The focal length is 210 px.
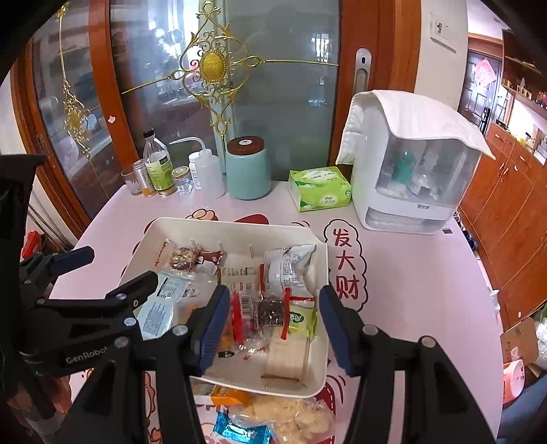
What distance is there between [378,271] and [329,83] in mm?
434

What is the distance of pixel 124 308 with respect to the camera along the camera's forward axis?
9.6 centimetres

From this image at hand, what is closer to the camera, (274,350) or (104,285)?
(274,350)

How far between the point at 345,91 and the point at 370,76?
7.7 centimetres

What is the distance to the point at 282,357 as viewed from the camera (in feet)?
0.857

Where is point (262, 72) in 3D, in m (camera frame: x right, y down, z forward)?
(-0.029, -0.379, 0.377)

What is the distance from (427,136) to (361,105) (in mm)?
164

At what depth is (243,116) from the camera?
469mm

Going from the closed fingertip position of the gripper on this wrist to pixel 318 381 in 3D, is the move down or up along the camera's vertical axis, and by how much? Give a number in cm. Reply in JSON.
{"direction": "down", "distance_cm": 12.9}

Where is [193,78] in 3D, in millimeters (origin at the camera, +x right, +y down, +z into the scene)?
(-199, -386, 378)

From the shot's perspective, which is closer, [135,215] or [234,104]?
[234,104]

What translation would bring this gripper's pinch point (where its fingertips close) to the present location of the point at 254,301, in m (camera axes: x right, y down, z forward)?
(-0.031, 0.064, 0.173)

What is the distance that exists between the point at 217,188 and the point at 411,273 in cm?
49.3

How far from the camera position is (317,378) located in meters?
0.198

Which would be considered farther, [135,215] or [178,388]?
[135,215]

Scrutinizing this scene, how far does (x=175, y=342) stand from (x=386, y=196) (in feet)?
1.277

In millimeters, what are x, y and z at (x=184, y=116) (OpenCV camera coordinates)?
(-244, -321, 463)

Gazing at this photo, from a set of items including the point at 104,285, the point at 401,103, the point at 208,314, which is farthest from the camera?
the point at 104,285

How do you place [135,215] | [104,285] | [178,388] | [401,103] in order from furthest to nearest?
[135,215] → [104,285] → [401,103] → [178,388]

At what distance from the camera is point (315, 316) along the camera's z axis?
28.5 centimetres

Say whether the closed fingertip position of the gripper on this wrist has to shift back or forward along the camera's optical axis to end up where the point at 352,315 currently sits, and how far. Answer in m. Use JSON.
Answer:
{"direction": "back", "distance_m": 0.039}

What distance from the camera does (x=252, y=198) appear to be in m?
0.504

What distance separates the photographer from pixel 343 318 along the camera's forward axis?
0.293 ft

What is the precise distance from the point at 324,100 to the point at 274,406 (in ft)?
1.937

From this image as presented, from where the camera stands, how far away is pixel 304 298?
308 mm

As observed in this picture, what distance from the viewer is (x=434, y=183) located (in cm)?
32.0

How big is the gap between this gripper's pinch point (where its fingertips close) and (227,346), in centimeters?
18.0
